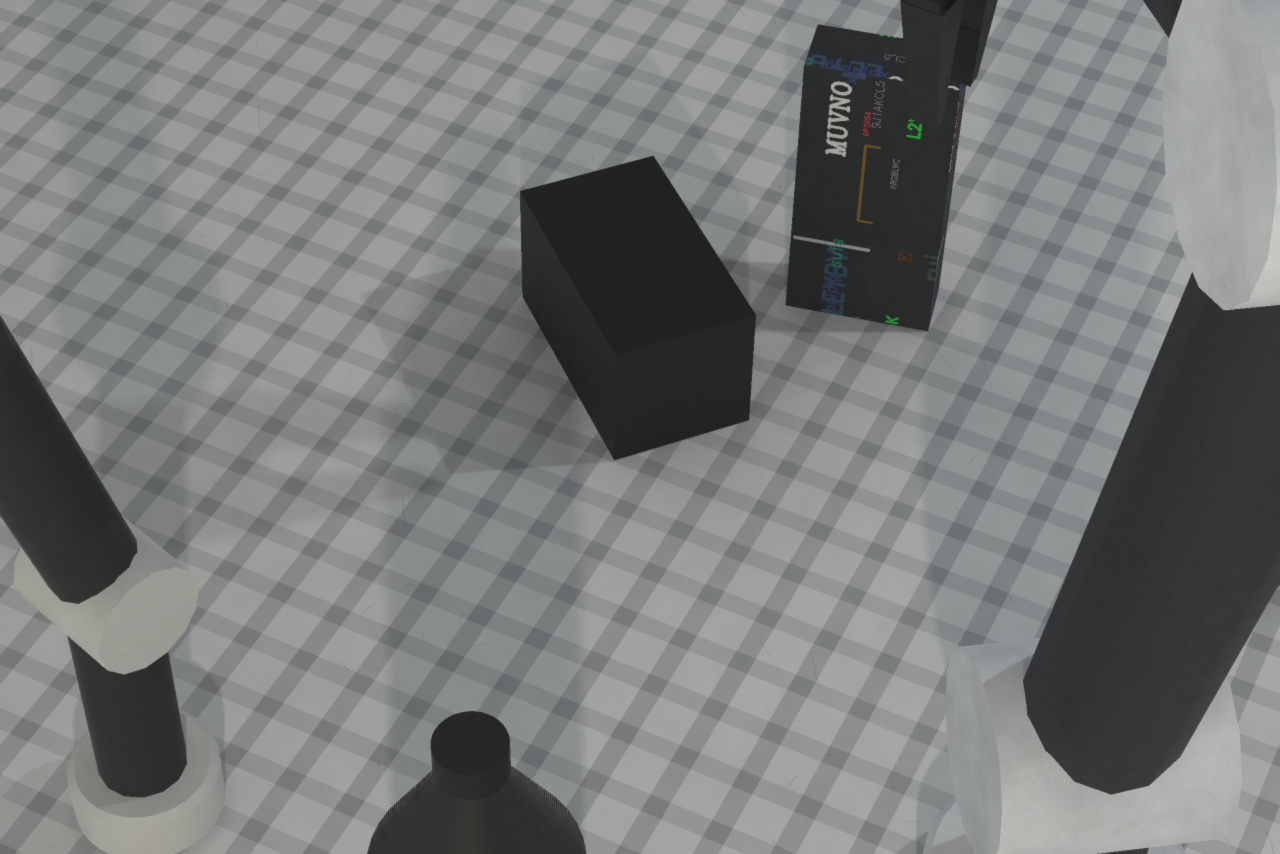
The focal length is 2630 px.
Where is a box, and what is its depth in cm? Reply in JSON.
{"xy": [869, 185], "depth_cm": 152.0}
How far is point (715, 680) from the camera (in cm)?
140.6
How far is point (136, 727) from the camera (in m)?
1.266
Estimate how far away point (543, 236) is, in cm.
152.3
